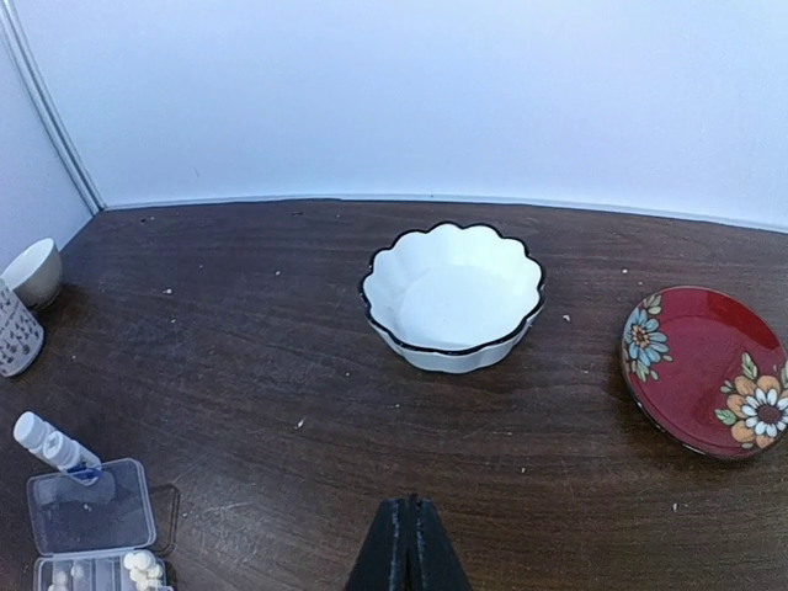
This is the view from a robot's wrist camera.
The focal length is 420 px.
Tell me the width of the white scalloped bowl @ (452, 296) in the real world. 0.133m
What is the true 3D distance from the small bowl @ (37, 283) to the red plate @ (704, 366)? 0.737m
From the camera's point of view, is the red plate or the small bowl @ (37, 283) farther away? the small bowl
